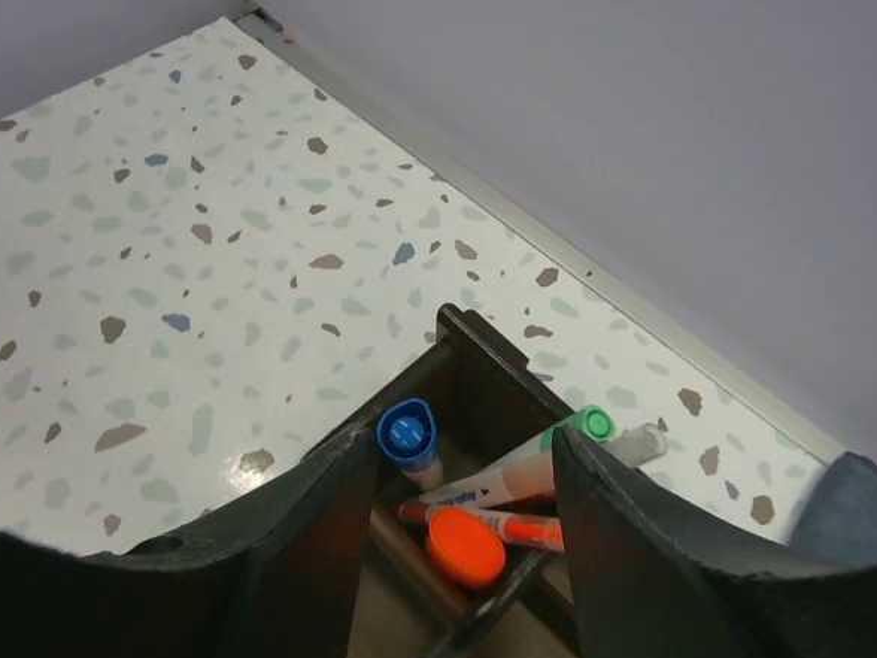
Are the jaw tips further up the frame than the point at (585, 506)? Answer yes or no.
Yes.
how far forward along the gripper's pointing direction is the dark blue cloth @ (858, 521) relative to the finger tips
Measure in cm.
The gripper's remaining advance to be level with the dark blue cloth @ (858, 521) is 6.8 cm.
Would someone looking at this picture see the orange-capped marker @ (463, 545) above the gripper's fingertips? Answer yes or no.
No.
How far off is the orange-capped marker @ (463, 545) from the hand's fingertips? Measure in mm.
The separation between the fingertips and the orange-capped marker @ (463, 545) measures 46 mm.
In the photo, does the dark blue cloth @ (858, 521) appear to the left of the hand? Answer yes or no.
No
